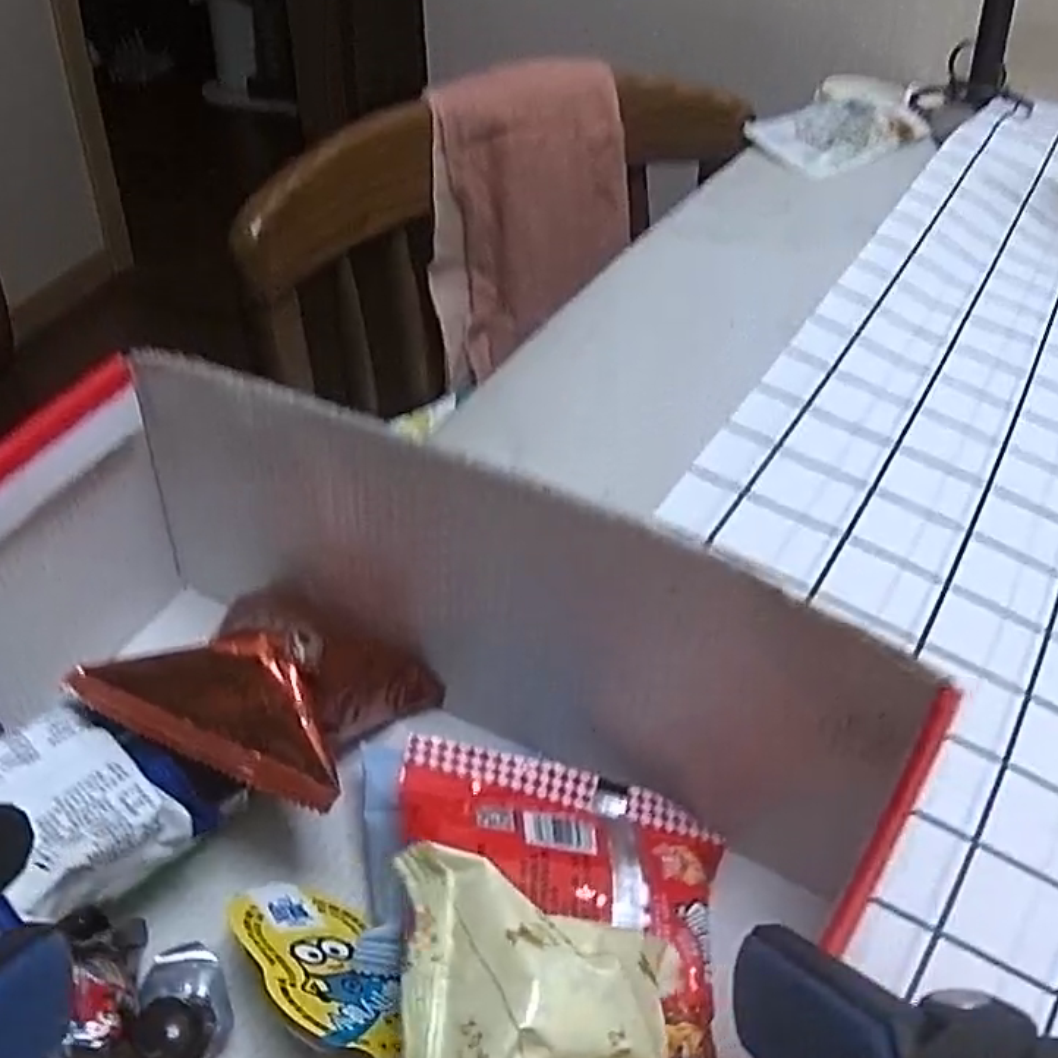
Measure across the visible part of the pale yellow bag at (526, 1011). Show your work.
True span ≈ 5.6 cm
Opposite edges: (400, 1011), (663, 1011)
Span in the image = 663 − 400 = 263 px
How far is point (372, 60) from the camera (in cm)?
248.3
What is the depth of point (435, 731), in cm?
36.8
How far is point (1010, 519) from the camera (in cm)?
42.5
